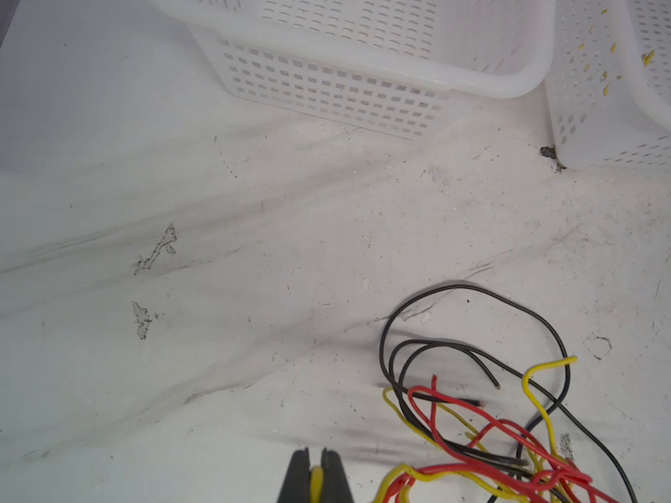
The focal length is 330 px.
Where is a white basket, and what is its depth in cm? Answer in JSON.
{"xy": [381, 65], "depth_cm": 19.2}
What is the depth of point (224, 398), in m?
0.243
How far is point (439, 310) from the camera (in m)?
0.271
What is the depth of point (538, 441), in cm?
25.3
